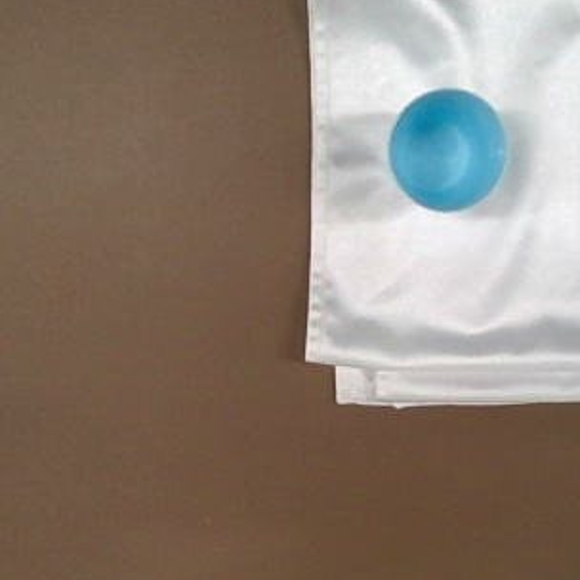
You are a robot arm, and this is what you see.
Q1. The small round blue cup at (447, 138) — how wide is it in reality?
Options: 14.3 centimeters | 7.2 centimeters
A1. 7.2 centimeters

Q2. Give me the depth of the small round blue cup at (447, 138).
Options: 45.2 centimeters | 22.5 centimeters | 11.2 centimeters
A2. 45.2 centimeters

